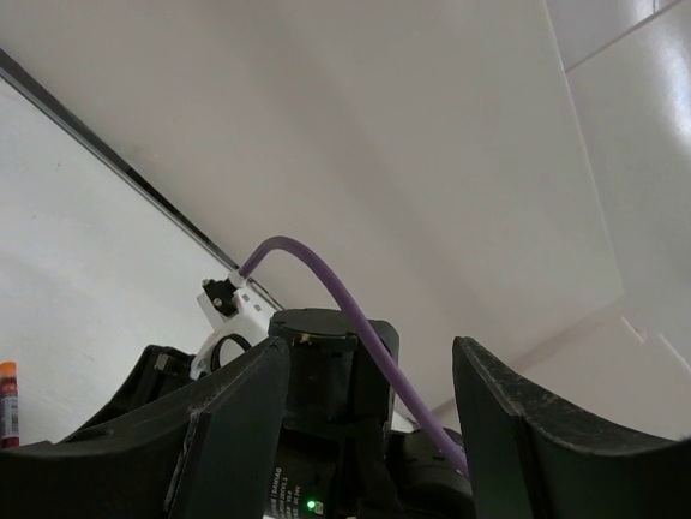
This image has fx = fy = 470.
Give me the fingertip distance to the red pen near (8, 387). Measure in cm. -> That's about 32.1 centimetres.
